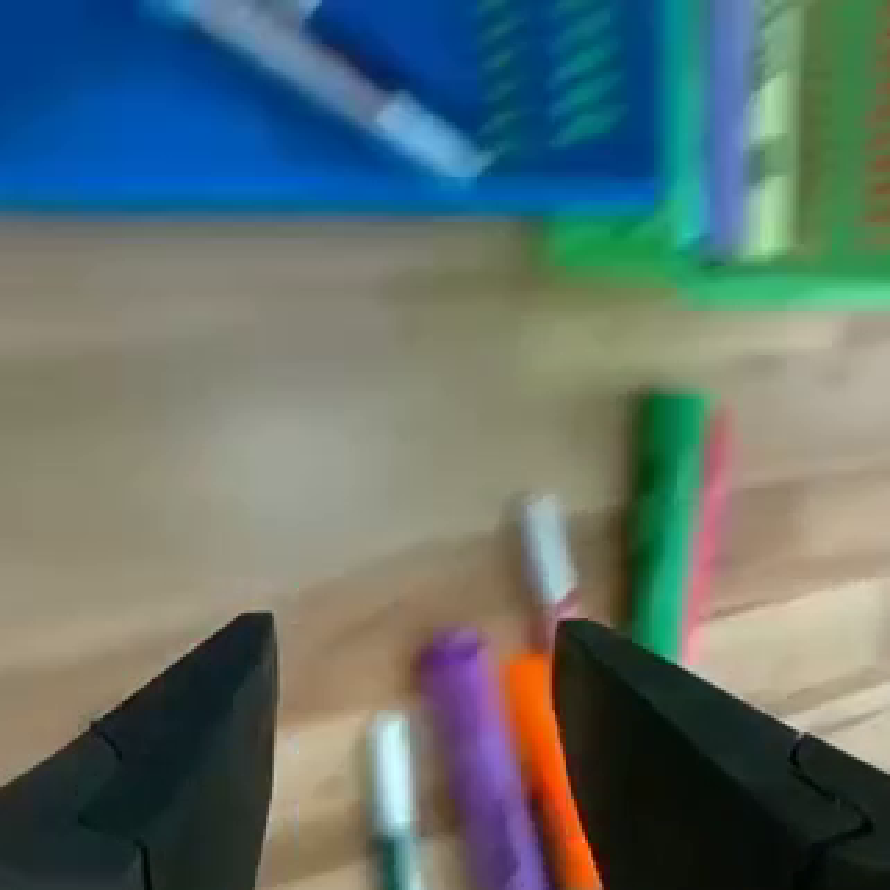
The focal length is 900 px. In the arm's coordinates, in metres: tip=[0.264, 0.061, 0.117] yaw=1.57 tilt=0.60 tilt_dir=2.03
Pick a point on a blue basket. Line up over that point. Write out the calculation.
Blue basket: at (81, 112)
Where the gripper would land: (136, 551)
Offset right in the picture ≈ -0.011 m
Offset up in the picture ≈ 0.094 m
Picture right, in the arm's axes = (cos(yaw), sin(yaw)) = (cos(1.57), sin(1.57)) = (0.001, 1.000)
Picture up, in the arm's axes = (-sin(yaw), cos(yaw)) = (-1.000, 0.001)
Move = offset right × picture right + offset up × picture up = -0.011 × (0.001, 1.000) + 0.094 × (-1.000, 0.001) = (-0.094, -0.011) m
Goal = tip + move = (0.264, 0.061) + (-0.094, -0.011) = (0.170, 0.050) m
Length of the move = √((-0.094)² + (-0.011)²) = 0.095 m
Lined up to begin with (within 0.02 m)? 0.095 ≥ 0.02, so no
